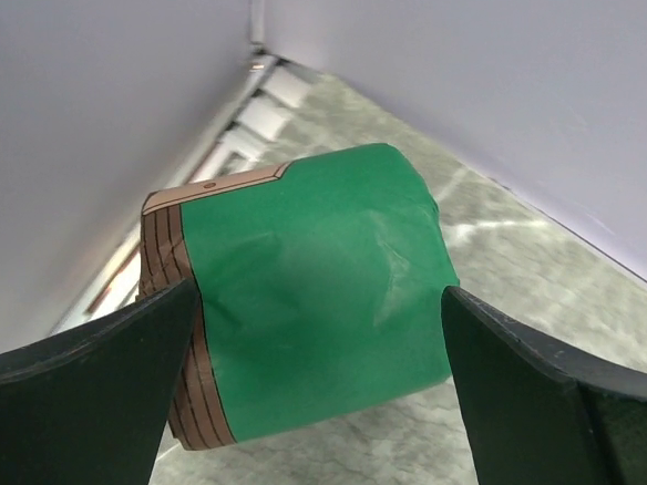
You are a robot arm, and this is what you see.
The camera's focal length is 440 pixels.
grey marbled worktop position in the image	514,250
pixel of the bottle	no bottle in this image
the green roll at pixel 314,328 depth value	5.5 inches
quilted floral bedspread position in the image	no quilted floral bedspread in view
